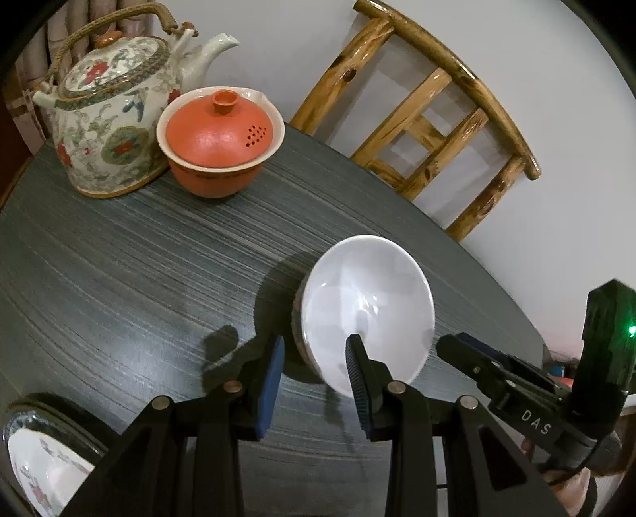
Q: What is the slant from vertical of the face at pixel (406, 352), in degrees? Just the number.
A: 16
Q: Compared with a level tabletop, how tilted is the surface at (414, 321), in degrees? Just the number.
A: 70
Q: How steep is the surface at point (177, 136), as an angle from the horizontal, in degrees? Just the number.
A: 19
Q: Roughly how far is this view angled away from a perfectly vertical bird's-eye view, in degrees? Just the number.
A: 30
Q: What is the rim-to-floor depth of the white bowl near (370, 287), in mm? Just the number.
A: 55
